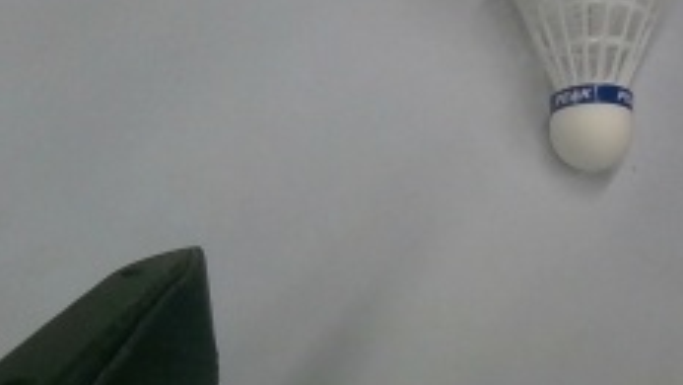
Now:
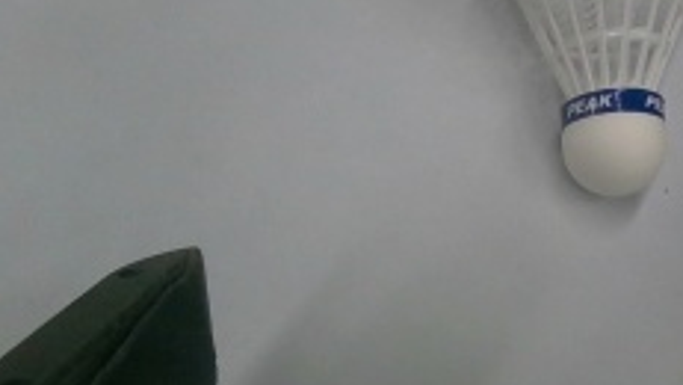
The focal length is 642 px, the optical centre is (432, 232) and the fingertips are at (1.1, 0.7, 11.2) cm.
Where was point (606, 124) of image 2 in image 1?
[586, 112]
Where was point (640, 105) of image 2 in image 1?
[612, 98]
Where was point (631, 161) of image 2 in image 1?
[605, 143]
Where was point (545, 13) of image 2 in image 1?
[540, 19]
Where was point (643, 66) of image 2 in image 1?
[617, 67]
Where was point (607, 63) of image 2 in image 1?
[588, 63]
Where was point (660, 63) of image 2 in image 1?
[631, 65]
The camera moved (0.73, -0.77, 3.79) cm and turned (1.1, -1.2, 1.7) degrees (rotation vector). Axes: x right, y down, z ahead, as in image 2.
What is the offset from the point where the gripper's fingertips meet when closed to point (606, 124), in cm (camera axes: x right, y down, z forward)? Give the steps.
Match in image 1: (586, 112)
Lens distortion: small
With the camera's turn undone = (586, 112) rotated by (-1.1, 1.2, -1.7) degrees = (596, 119)
Shift in x = 596 - 606 = -10 px
Pixels from centre = 596 - 432 = 164 px
Depth = (focal length * move right - pixels from centre * move ahead) / shift = (642 * 0.73 - 164 * 3.79) / (-10) = (468.66 - 621.56) / (-10) = -152.9 / (-10) = 15.3 cm
Right of the camera = (x - centre x) * depth / focal length = (606 - 432) * 15.3 / 642 = 4.1 cm
Down from the camera = (y - centre y) * depth / focal length = (124 - 232) * 15.3 / 642 = -2.6 cm
From the fingertips = (right, down, depth) - fingertips = (4.1, -2.6, 15.3) - (1.1, 0.7, 11.2) = (3.0, -3.3, 4.1) cm
Would closing now pinch that exact spot? no
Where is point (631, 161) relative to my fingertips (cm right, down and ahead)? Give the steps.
Match in image 1: (605, 143)
Lens distortion: small
With the camera's turn undone = (605, 143) rotated by (-1.1, 1.2, -1.7) degrees = (616, 150)
Shift in x = 616 - 631 = -15 px
Pixels from centre = 616 - 432 = 184 px
Depth = (focal length * move right - pixels from centre * move ahead) / shift = (642 * 0.73 - 184 * 3.79) / (-15) = (468.66 - 697.36) / (-15) = -228.7 / (-15) = 15.2 cm
Right of the camera = (x - centre x) * depth / focal length = (631 - 432) * 15.2 / 642 = 4.7 cm
Down from the camera = (y - centre y) * depth / focal length = (161 - 232) * 15.2 / 642 = -1.7 cm
From the fingertips = (right, down, depth) - fingertips = (4.7, -1.7, 15.2) - (1.1, 0.7, 11.2) = (3.6, -2.4, 4.0) cm
Would closing now pinch that exact spot? no
